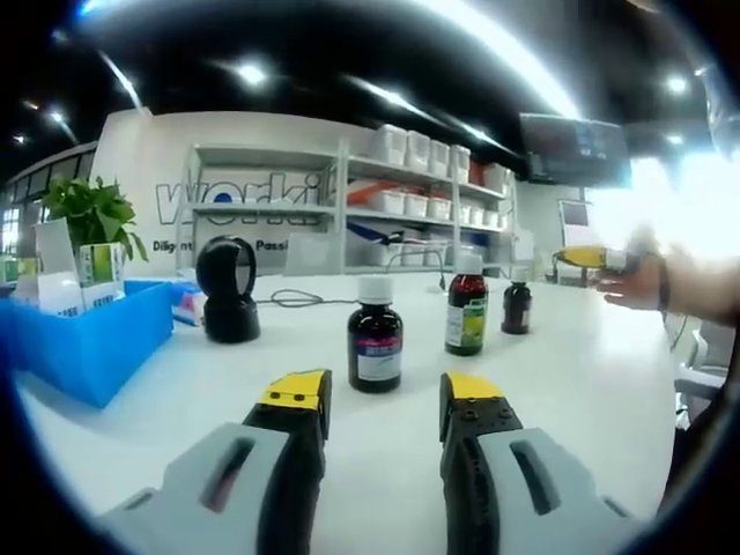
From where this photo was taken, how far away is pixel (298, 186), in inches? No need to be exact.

91 inches

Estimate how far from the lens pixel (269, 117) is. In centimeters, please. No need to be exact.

214 centimeters

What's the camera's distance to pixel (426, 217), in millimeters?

2462 millimeters

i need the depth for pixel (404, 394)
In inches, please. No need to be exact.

8 inches

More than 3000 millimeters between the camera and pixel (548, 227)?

yep

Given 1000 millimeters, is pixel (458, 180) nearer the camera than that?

nope

